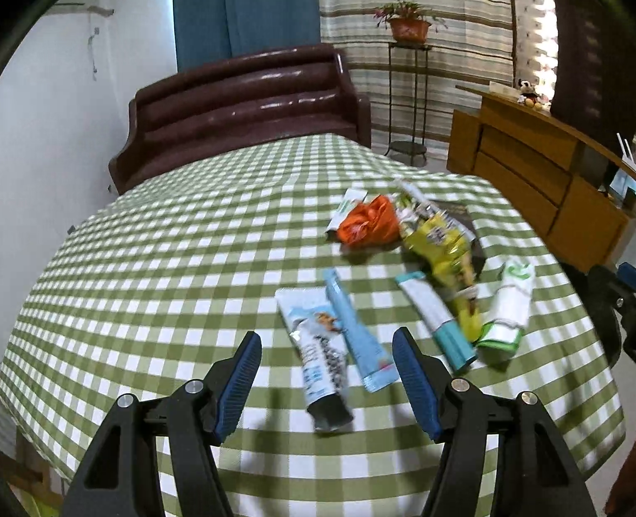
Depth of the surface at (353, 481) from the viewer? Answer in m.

0.090 m, roughly.

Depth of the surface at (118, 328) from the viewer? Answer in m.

0.171 m, roughly.

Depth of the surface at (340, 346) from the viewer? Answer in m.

0.138 m, roughly.

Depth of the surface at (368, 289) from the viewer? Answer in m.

0.186 m, roughly.

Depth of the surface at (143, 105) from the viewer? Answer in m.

1.500 m, roughly.

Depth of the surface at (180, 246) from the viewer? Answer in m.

0.250 m, roughly.

